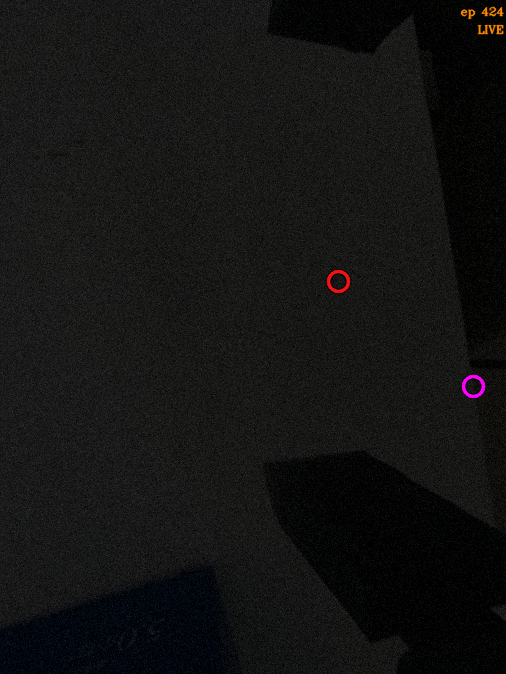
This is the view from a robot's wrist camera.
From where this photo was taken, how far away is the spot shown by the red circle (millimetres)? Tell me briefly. The spot shown by the red circle sits about 202 mm away.
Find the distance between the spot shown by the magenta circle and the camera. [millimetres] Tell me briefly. I'd estimate 219 mm.
